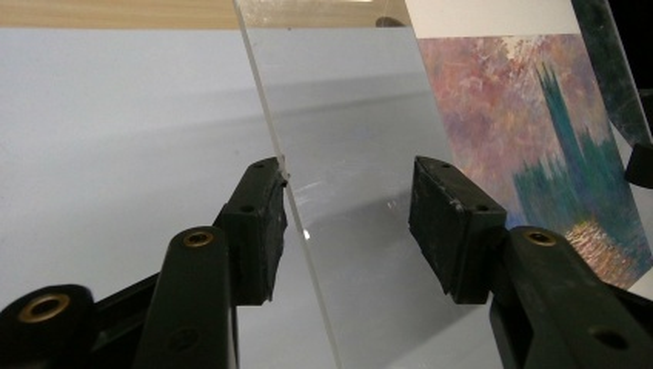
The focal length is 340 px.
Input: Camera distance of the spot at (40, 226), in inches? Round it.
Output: 6 inches
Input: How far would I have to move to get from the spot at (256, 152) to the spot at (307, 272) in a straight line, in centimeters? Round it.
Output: 9 centimeters
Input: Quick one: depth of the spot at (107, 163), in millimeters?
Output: 185 millimeters
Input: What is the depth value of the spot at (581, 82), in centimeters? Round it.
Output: 17 centimeters
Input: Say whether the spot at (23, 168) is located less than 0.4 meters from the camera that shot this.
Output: yes
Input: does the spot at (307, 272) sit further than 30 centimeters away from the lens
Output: no
